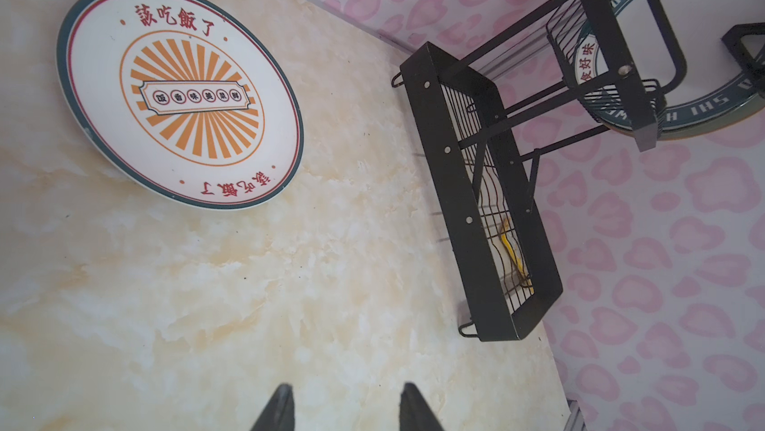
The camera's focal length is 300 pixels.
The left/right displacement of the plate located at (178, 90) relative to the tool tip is 0.134 metres to the left.
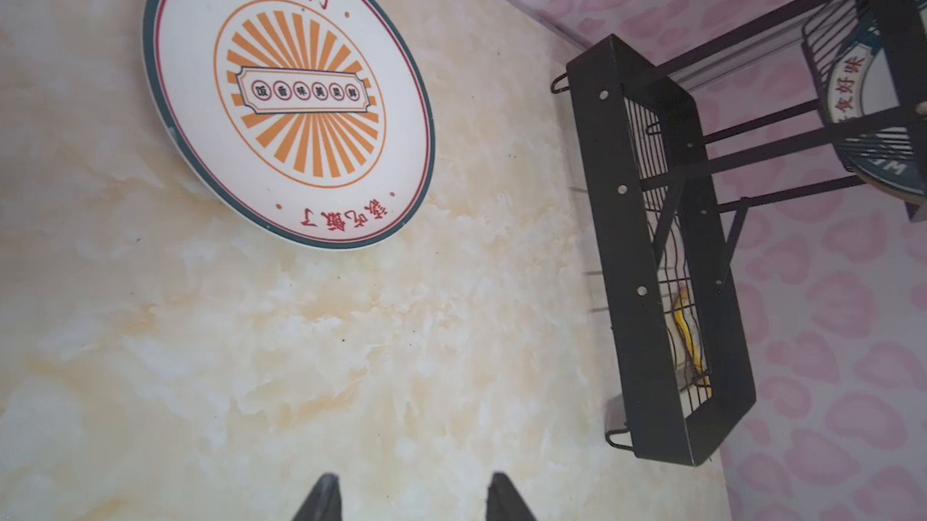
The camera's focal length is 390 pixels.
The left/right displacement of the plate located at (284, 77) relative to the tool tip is 0.075 metres to the left.
